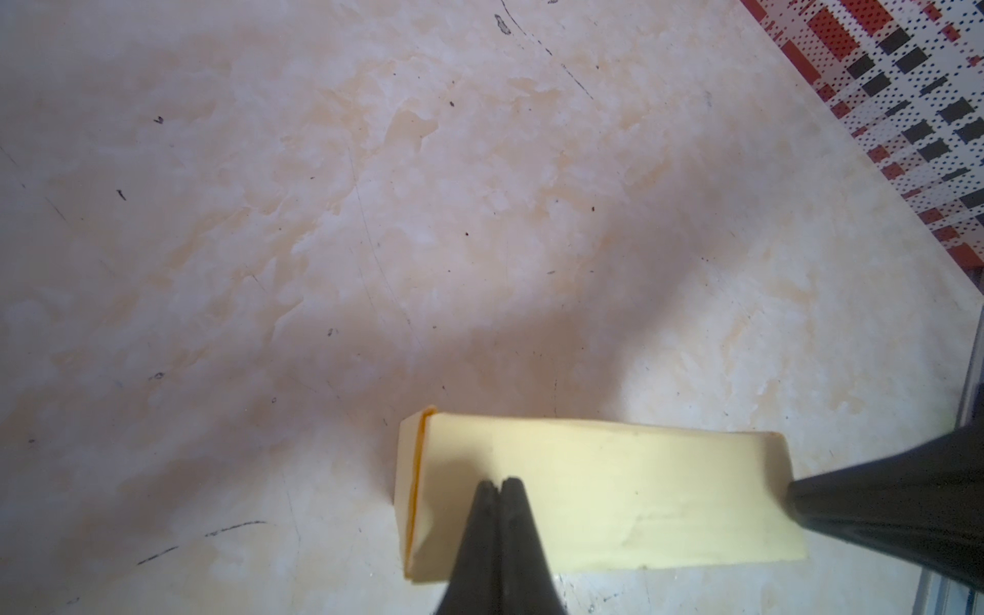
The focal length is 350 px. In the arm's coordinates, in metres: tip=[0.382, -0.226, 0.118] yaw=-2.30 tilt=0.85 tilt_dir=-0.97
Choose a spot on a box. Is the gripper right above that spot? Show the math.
Box: pixel (613, 500)
Where the gripper would land: (442, 471)
Error right in the picture ≈ 0.042 m
Error up in the picture ≈ -0.002 m
Picture right, in the arm's axes = (cos(yaw), sin(yaw)) = (cos(-2.30), sin(-2.30)) = (-0.666, -0.746)
Picture up, in the arm's axes = (-sin(yaw), cos(yaw)) = (0.746, -0.666)
Move = error right · picture right + error up · picture up = 0.042 · (-0.666, -0.746) + (-0.002) · (0.746, -0.666) = (-0.029, -0.030) m
New position = tip + move = (0.382, -0.226) + (-0.029, -0.030) = (0.353, -0.256) m
Length of the move = √((-0.029)² + (-0.030)²) = 0.042 m
Lined up (within 0.02 m)? 0.042 ≥ 0.02, so no
